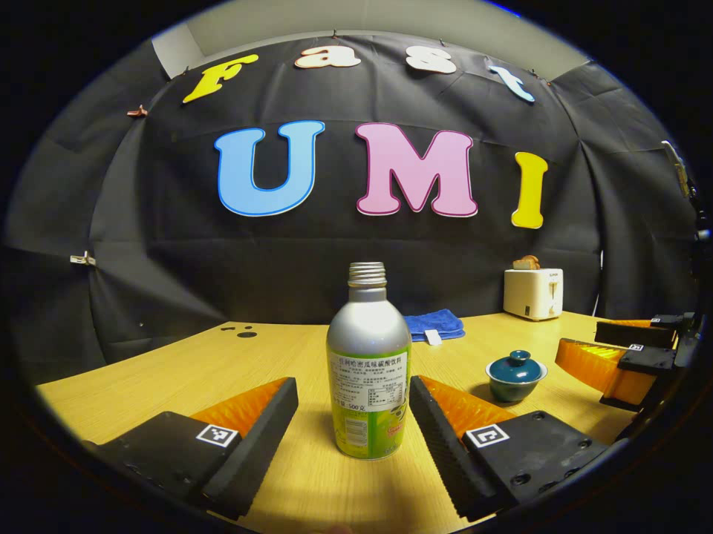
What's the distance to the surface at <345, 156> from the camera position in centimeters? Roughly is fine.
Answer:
The surface at <345, 156> has a depth from the camera of 55 centimetres.
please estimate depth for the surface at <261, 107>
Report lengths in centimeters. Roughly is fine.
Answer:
From the viewpoint of this photo, the surface at <261, 107> is 50 centimetres away.
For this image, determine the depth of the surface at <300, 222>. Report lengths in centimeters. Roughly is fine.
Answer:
The distance from the camera to the surface at <300, 222> is 57 centimetres.
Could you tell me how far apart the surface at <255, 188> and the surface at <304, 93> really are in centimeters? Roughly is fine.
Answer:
A string stretched from the surface at <255, 188> to the surface at <304, 93> would measure 36 centimetres.
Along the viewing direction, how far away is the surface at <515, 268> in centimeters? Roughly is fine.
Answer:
The camera depth at the surface at <515, 268> is 63 centimetres.
